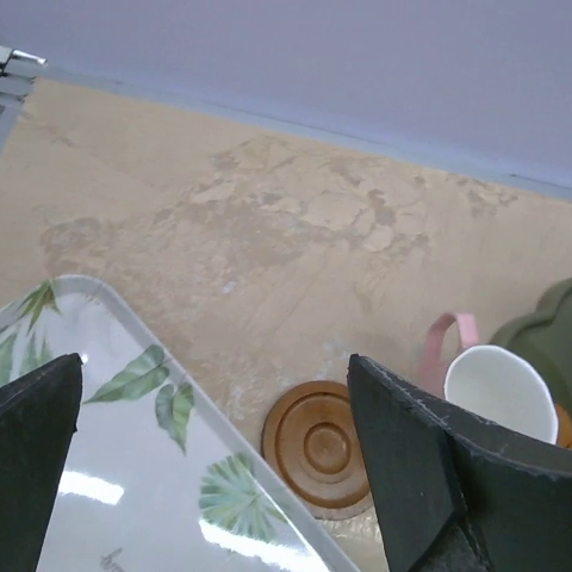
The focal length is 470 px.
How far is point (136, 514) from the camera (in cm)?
33.7
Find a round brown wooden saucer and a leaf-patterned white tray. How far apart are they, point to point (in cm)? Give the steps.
Round brown wooden saucer: pixel (311, 447), depth: about 38.2 cm
Leaf-patterned white tray: pixel (166, 489), depth: about 34.8 cm
Difference in the image plane: about 11.6 cm
Depth difference = 38.2 - 34.8 = 3.4 cm
Straight-line distance = sqrt(difference in the image plane^2 + depth difference^2) = sqrt(11.6^2 + 3.4^2) = 12.1 cm
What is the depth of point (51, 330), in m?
0.39
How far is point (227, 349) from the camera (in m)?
0.41
